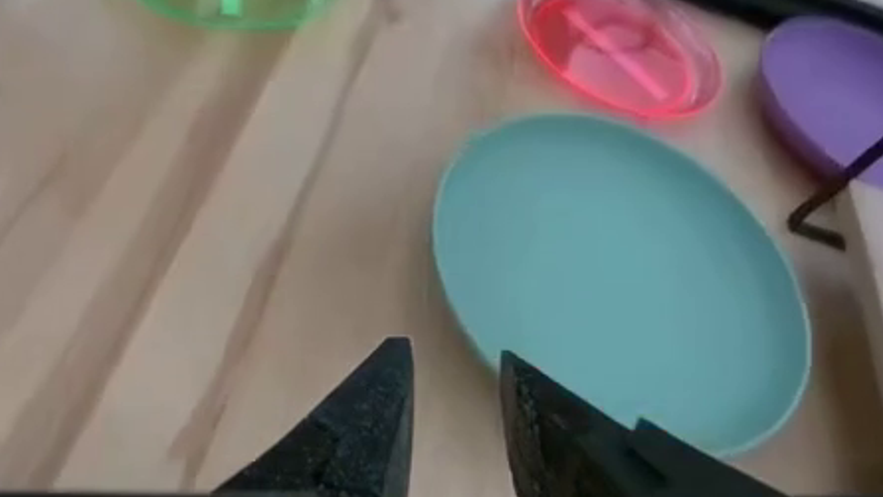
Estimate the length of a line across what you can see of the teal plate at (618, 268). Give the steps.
True size ≈ 19.4 cm
Opposite edges: (436, 193), (810, 354)
Size in pixels = √((810 − 436)² + (354 − 193)²) = 407 px
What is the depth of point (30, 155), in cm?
30.8
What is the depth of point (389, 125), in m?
0.372
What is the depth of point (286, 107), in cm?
36.3
